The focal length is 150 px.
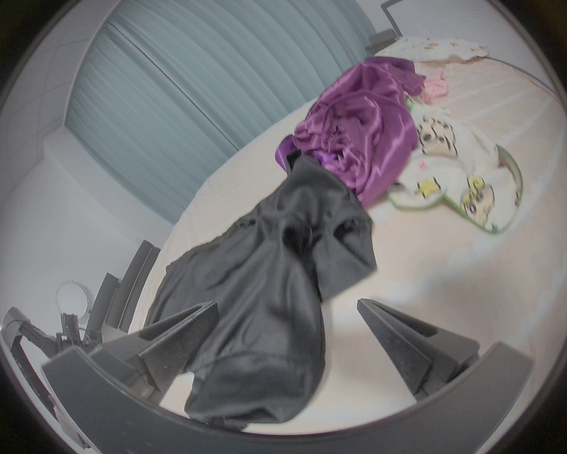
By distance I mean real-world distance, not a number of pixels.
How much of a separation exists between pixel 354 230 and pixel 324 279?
5.3 cm

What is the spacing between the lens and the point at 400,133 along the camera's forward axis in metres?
0.09

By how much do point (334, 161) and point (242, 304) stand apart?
0.20 metres

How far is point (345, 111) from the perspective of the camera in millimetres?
148

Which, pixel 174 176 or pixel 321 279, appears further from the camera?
pixel 174 176

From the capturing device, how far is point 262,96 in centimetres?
104.2

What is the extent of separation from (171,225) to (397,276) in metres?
2.70

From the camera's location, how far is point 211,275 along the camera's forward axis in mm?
239

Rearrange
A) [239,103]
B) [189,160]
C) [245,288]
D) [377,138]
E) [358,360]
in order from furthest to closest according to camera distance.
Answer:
[189,160], [239,103], [245,288], [377,138], [358,360]

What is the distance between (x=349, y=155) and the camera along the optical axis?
142 millimetres

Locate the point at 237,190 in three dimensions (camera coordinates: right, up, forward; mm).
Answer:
(-136, 112, 447)

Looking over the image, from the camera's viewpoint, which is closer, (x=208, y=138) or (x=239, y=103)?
(x=239, y=103)

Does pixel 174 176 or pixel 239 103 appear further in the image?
pixel 174 176

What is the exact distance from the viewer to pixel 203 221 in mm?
484

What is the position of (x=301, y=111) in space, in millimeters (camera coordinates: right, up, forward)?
(101, 632, 713)

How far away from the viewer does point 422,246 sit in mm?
96

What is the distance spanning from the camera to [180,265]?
14.15 inches

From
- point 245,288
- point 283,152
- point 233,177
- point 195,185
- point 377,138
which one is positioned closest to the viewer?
point 377,138

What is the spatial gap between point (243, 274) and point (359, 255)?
0.13m

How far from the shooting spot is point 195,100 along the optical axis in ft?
3.28

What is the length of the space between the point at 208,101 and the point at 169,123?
476 millimetres

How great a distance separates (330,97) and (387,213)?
19.3 centimetres

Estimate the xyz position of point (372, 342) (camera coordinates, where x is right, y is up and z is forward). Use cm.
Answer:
(6.3, -8.0, 8.2)
